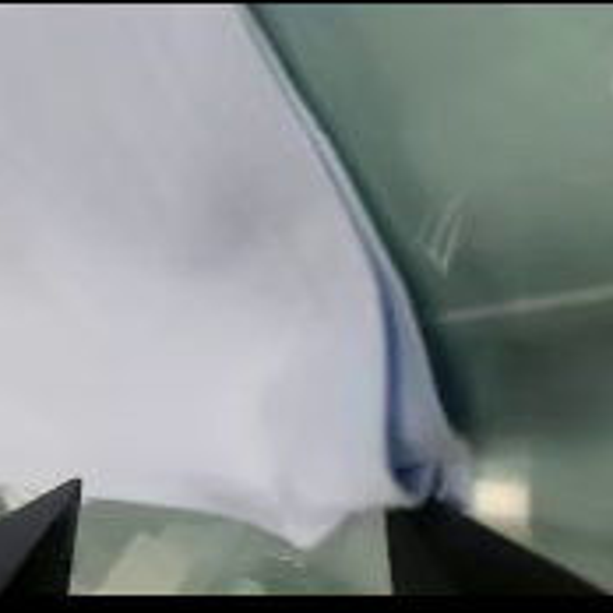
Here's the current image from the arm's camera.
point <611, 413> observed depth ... 0.151m
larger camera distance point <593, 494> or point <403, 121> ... Point <593, 494>
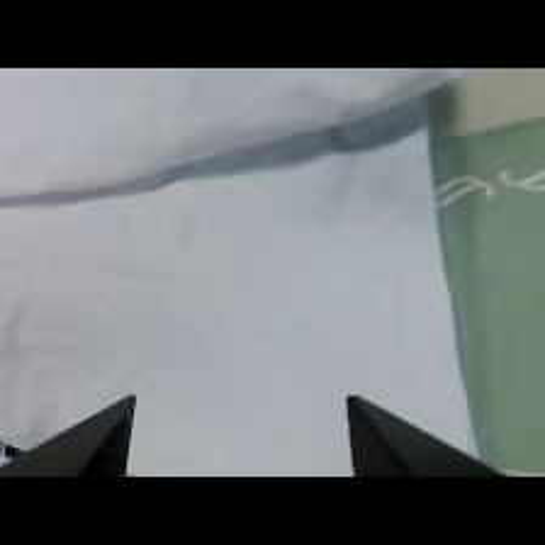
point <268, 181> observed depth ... 0.250m
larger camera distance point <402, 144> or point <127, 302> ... Point <127, 302>
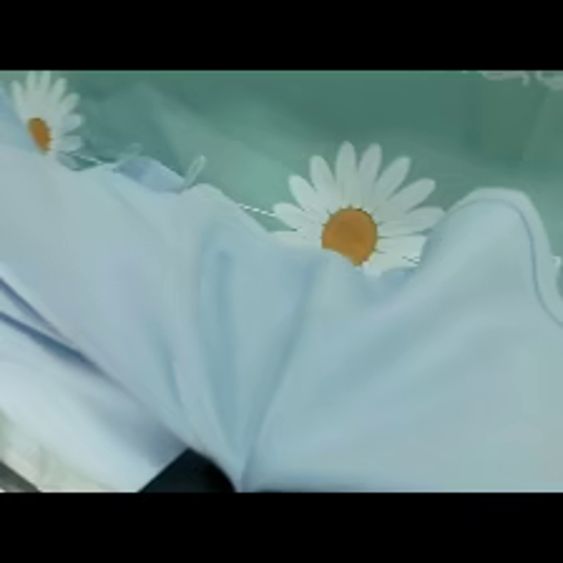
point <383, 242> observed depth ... 0.373m
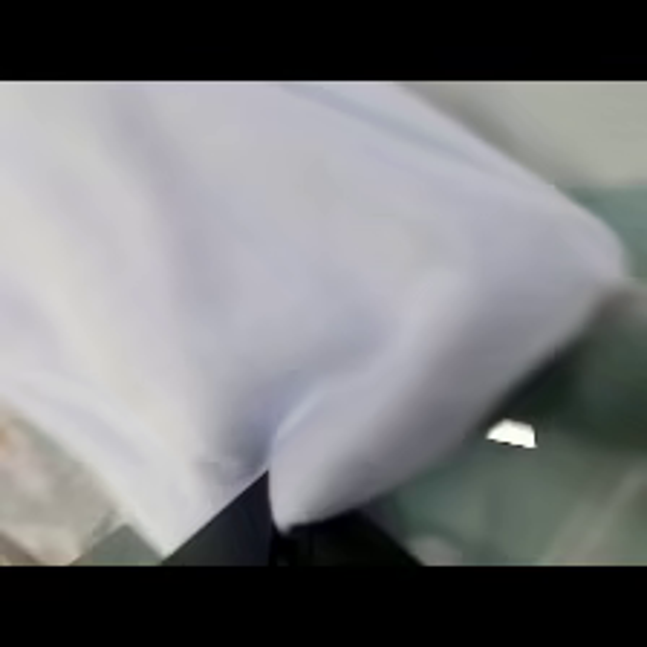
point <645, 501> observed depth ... 0.135m
